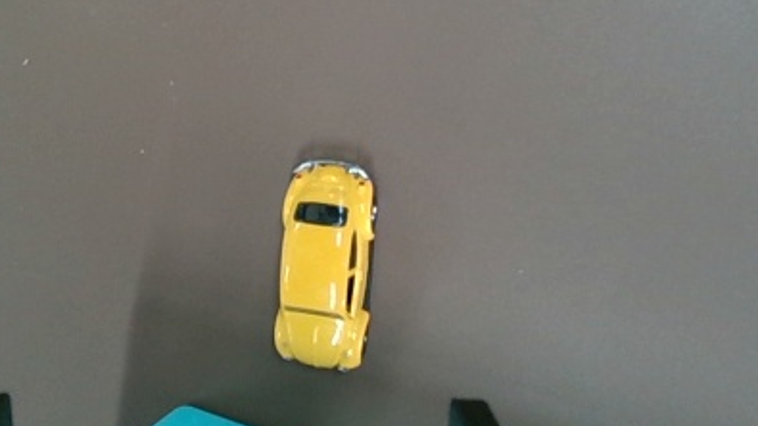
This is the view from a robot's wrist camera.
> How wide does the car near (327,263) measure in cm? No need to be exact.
Close to 5 centimetres.
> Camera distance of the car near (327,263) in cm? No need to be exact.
Roughly 36 centimetres.
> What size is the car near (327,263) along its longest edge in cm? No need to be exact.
Estimated 11 centimetres.
